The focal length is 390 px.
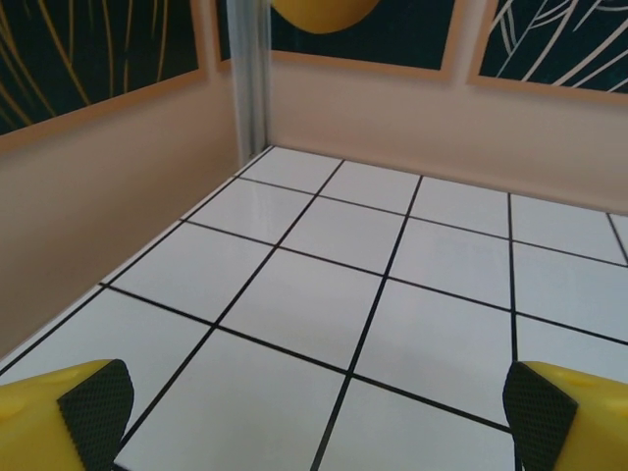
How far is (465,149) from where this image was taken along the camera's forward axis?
0.473 metres

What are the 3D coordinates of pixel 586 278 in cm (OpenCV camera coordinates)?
(23.5, 3.5, 32.9)

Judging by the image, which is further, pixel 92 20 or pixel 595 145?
pixel 595 145

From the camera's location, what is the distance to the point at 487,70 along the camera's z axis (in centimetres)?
42.1

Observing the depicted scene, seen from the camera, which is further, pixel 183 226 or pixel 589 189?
pixel 589 189

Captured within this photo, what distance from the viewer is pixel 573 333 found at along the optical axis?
0.279m

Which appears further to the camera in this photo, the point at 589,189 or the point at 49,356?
the point at 589,189

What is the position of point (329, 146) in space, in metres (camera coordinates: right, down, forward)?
(0.024, -0.126, 0.539)

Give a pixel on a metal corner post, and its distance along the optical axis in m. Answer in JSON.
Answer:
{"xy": [250, 78], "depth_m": 0.496}

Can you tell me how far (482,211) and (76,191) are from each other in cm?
38.5

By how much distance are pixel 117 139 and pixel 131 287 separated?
13.5cm

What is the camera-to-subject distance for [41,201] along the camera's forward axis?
0.285 meters

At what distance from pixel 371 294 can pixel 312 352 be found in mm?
72

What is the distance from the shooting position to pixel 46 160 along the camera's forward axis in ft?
0.934

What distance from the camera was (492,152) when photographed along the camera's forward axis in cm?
46.3

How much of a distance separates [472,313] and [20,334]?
34.4 centimetres

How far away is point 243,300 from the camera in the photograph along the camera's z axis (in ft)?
0.971

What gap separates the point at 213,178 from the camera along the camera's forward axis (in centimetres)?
50.3
